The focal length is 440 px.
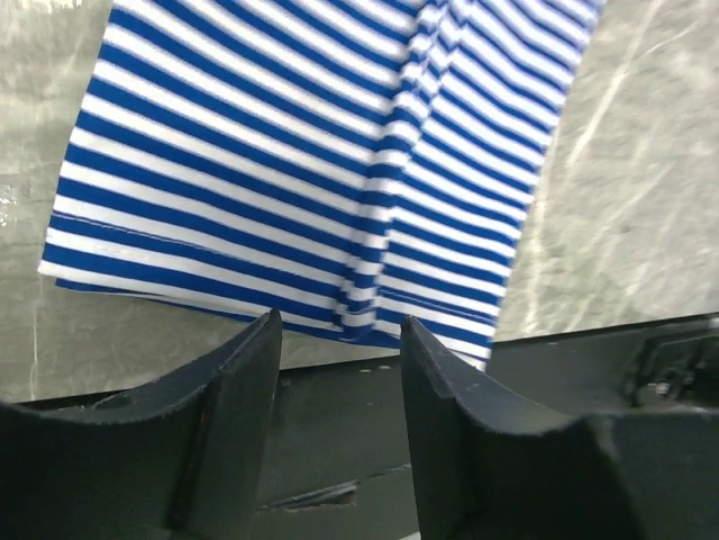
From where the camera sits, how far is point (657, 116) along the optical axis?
266mm

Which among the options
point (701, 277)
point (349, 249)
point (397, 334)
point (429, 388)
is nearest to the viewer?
point (429, 388)

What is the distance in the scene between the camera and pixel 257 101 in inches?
5.77

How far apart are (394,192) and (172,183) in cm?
8.3

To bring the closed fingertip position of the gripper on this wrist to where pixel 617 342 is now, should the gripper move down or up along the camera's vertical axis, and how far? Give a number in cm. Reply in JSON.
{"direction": "down", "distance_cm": 3.4}

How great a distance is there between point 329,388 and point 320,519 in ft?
0.236

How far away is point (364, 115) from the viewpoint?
166 millimetres

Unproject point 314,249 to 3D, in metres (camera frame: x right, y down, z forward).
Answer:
(-0.017, -0.009, 0.173)

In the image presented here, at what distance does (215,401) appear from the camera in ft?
0.266

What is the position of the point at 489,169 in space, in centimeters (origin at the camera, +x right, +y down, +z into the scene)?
(6.1, -4.8, 20.4)

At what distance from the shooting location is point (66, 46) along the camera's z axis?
0.121m

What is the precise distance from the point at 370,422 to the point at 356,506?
0.049 meters

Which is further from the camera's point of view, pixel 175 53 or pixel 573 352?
pixel 573 352

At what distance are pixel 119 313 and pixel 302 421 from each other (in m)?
0.092

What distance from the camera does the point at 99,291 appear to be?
136mm

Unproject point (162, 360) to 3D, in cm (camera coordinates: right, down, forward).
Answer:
(-7.2, 3.2, 16.1)

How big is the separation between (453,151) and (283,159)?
78mm

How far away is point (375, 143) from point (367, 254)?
0.143 feet

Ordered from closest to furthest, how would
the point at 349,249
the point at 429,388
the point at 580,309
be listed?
the point at 429,388 < the point at 349,249 < the point at 580,309

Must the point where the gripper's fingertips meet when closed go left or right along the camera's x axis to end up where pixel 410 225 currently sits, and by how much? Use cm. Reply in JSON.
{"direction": "right", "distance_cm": 2.9}

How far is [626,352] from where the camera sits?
1.100 ft

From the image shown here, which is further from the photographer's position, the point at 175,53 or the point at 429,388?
the point at 175,53

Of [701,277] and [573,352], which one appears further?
[701,277]

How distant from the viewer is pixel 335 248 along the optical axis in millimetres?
176

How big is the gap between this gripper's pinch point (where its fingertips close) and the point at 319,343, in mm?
48

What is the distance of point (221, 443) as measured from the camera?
86 millimetres

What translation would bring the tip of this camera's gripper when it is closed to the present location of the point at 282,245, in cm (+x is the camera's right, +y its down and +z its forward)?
(-2.3, -2.8, 1.7)
